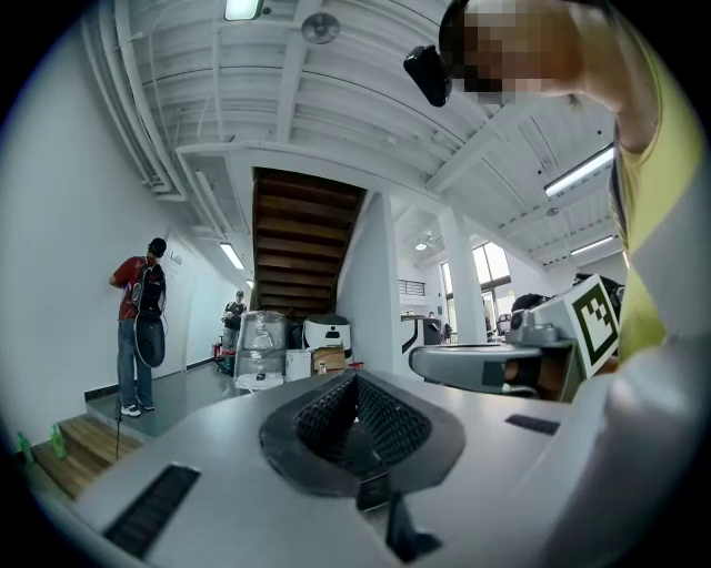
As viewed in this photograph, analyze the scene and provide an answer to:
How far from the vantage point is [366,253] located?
2.054 m

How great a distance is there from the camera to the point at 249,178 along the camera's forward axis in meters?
1.475

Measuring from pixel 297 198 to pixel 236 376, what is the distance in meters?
2.198

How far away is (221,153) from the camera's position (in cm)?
111.4

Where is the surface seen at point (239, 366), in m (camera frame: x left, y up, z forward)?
(1.256, -0.898, 1.506)

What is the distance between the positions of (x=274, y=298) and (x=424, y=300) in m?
6.030

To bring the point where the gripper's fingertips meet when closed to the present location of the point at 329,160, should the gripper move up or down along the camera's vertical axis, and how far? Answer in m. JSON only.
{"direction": "up", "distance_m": 1.245}

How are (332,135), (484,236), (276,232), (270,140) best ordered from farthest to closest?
(484,236)
(276,232)
(332,135)
(270,140)

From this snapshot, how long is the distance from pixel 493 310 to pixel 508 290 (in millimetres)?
944

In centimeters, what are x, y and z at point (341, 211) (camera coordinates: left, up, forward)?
(17.1, 96.0, 207.6)

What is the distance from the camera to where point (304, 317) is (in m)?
3.074

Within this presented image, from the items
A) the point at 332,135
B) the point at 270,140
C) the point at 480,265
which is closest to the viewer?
the point at 270,140

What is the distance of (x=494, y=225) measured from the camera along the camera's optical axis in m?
2.416

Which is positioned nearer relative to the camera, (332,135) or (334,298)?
(332,135)

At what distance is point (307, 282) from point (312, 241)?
0.709 metres

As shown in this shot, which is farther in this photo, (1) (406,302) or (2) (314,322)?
(1) (406,302)

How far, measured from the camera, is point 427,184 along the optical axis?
1.808 meters

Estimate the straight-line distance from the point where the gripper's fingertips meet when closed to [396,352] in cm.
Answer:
138.3

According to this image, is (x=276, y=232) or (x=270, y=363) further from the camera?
(x=276, y=232)

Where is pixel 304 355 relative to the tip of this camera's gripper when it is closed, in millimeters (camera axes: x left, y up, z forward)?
(475, -615, 1357)

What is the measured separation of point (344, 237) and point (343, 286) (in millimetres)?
869

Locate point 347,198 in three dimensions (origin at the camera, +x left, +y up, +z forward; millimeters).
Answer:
(93, 1062, 1910)

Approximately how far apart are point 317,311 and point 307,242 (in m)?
1.399

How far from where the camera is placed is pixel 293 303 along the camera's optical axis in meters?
2.957

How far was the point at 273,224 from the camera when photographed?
195.9 cm

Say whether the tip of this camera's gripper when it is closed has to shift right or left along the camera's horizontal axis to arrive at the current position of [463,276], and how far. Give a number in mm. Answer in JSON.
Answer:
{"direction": "right", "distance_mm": 1204}

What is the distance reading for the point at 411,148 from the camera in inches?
56.11
